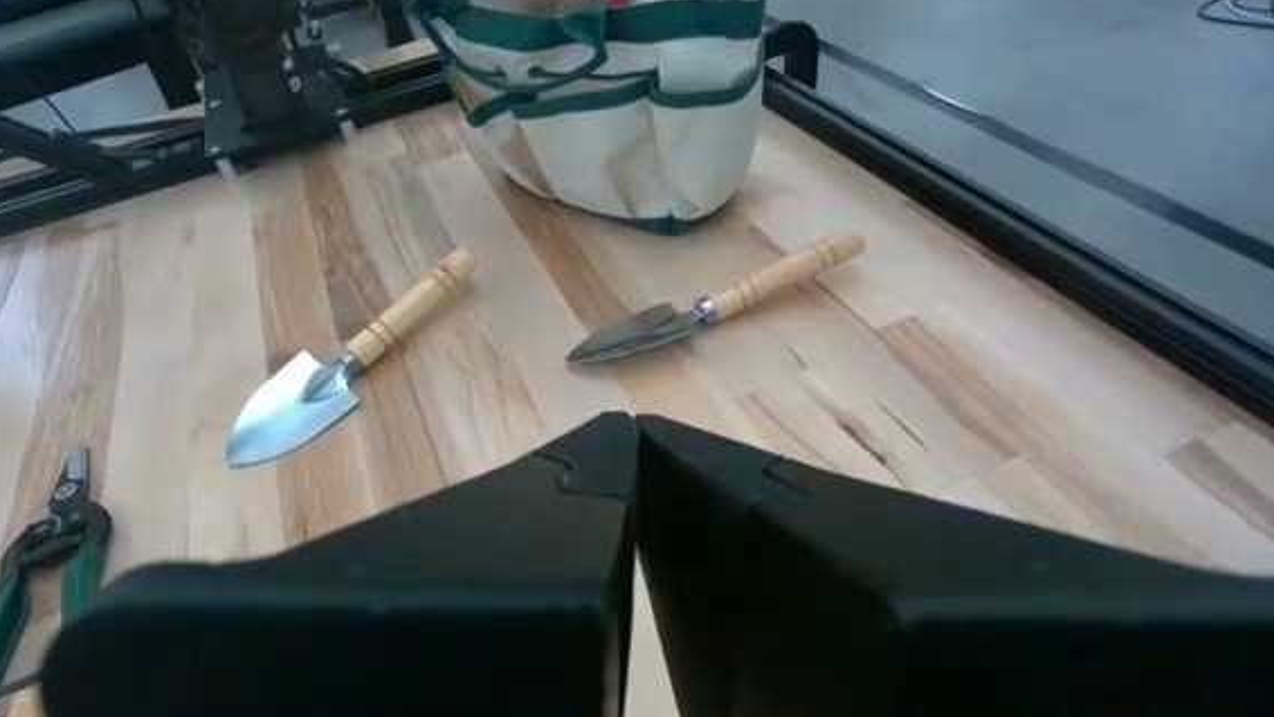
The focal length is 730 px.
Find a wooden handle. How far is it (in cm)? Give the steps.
Pixel: (380, 336)
Endpoints: (356, 356), (472, 256)
Apparent span = √((472 - 356)² + (356 - 256)²) = 153 px
Actual span ≈ 8.9 cm
Depth = focal length · actual span / apparent span = 730 · 8.9 / 153 = 42.5 cm
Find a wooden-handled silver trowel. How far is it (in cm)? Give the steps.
Pixel: (297, 405)
Endpoints: (228, 462), (473, 258)
Apparent span = √((473 - 228)² + (462 - 258)²) = 319 px
Actual span ≈ 17.2 cm
Depth = focal length · actual span / apparent span = 730 · 17.2 / 319 = 39.4 cm
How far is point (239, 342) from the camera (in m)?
0.441
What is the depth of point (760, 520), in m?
0.063
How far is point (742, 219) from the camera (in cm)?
46.5
